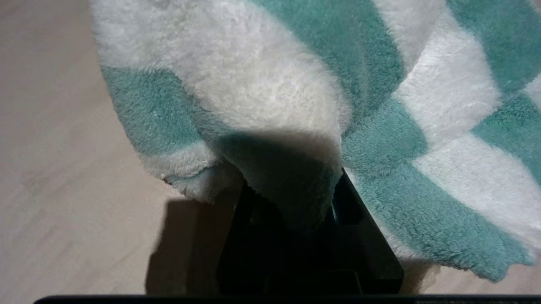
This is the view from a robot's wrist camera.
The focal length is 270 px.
Operator: Pixel column 56, row 125: less than 20 centimetres from camera? True or false?
Robot: true
Operator: Depth estimate for pixel column 501, row 136, please. Report lengths in centimeters.
Robot: roughly 13.1 centimetres
Operator: Can you tell how far pixel column 45, row 185 is from the camera, in centimeters?
Robot: roughly 13.2 centimetres
Operator: Can you tell how far pixel column 383, row 183 is from the camera, in centimeters?
Robot: roughly 12.8 centimetres
Operator: Estimate how far from the lens pixel column 55, row 156 is. Report lengths in centimeters.
Robot: roughly 13.4 centimetres
